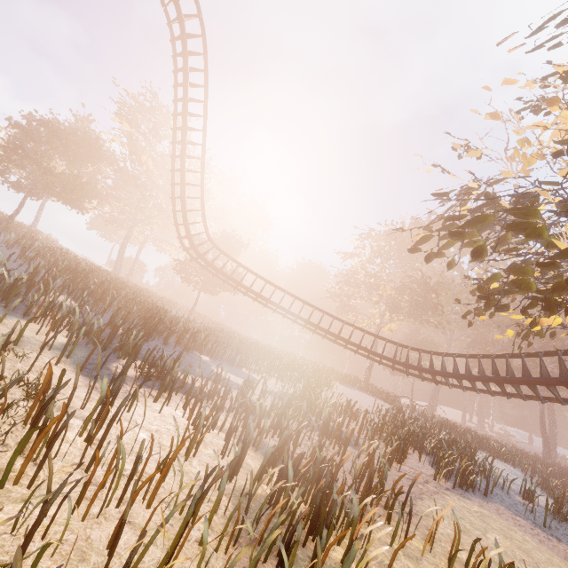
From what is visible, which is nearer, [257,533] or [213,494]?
[257,533]

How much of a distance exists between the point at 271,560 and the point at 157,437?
125 inches

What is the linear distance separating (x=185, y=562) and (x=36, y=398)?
11.3 ft

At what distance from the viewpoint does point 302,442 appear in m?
9.22

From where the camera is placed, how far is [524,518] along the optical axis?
35.8 ft

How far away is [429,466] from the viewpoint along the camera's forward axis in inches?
504

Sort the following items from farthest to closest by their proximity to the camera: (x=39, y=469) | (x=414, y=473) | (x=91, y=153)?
(x=91, y=153) → (x=414, y=473) → (x=39, y=469)

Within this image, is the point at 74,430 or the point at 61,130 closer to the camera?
the point at 74,430

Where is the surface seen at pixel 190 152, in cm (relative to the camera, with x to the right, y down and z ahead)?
(-1352, -1903, 4100)

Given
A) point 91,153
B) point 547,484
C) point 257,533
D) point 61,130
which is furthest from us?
point 91,153

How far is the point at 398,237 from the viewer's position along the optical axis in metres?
40.1

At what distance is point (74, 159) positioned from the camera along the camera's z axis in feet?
96.0

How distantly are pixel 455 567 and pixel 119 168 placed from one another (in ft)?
139

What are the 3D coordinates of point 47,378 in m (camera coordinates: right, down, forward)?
(-3.89, 1.56, 4.68)

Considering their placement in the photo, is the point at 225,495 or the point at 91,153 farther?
the point at 91,153

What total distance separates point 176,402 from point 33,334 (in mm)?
4505

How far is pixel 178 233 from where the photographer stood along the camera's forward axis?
68.2 ft

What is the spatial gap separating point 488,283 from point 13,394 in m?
12.6

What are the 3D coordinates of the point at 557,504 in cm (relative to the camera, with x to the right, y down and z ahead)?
(1219, 982, 1264)

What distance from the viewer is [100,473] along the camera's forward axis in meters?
4.39

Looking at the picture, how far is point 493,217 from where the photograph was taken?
22.5 feet

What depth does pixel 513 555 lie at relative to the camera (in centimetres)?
755

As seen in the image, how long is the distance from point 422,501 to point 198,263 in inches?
758
